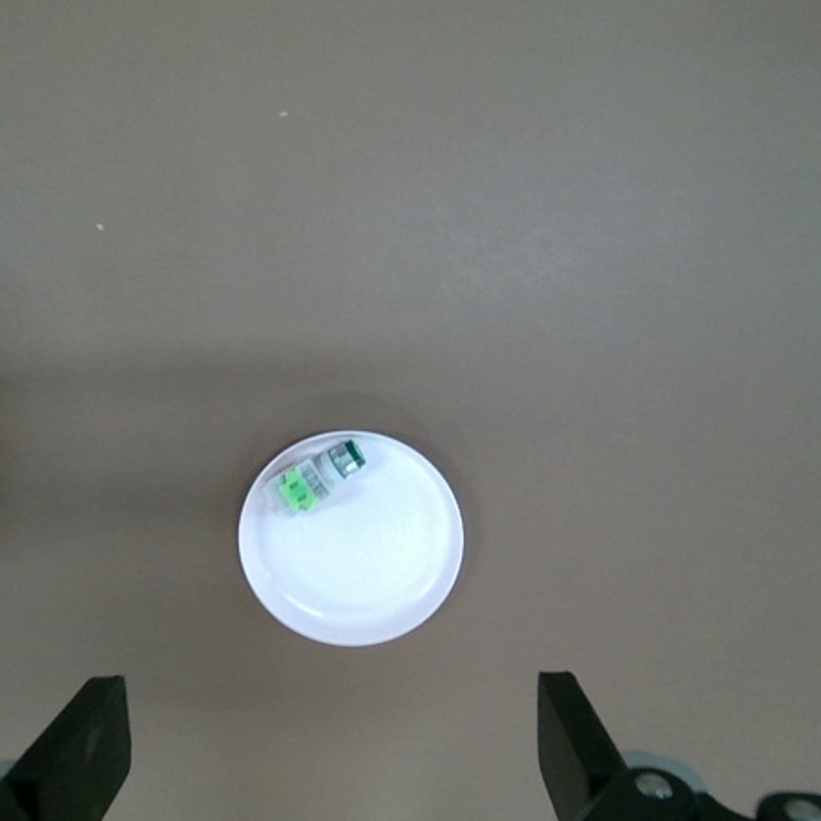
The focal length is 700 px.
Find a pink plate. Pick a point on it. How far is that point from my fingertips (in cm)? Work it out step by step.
Where the fingertips would meet: at (333, 687), depth ≈ 16.4 cm
Pink plate: at (394, 593), depth ≈ 59.4 cm
Forward = object depth − fingertip depth = 59.4 − 16.4 = 43.0 cm
Right of the fingertips ≈ 2.3 cm
Down from the fingertips ≈ 7.7 cm
Distance = √(forward² + right² + down²) = √(43.0² + 2.3² + 7.7²) = 43.7 cm
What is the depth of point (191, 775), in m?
0.633
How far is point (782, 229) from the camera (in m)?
0.535
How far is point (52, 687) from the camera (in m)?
0.618
